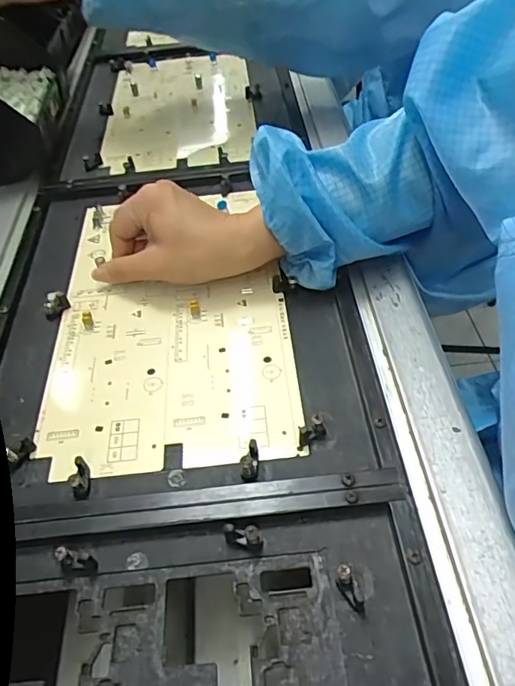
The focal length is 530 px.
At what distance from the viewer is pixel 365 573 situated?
278 millimetres

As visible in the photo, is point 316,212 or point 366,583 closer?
point 366,583

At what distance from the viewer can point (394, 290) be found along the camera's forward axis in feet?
1.324

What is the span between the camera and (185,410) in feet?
1.150

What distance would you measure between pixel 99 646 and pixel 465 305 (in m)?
0.811

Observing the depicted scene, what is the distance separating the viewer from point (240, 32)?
532mm

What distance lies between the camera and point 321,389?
0.358 m

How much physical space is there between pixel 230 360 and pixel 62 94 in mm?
399

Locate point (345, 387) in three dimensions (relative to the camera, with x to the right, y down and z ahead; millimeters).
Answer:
(59, 30, 356)

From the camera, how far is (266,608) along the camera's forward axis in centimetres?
27.1

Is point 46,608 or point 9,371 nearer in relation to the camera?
point 46,608

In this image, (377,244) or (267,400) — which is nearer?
(267,400)

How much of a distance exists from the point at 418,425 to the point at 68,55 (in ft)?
2.180

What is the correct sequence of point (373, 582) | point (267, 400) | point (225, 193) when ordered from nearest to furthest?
point (373, 582) → point (267, 400) → point (225, 193)

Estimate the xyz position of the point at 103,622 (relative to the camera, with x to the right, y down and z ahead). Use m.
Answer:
(-0.078, 0.141, 0.270)

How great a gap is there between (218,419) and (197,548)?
83 mm

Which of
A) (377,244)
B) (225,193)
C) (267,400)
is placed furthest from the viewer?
(225,193)

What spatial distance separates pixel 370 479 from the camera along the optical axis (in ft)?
0.990

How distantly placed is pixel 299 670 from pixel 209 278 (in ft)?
0.856

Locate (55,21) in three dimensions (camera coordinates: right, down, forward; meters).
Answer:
(-0.248, -0.394, 0.655)

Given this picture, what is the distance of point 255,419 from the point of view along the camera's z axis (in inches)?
13.50

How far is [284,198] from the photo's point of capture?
1.195 ft

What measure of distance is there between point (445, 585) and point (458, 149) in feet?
0.837
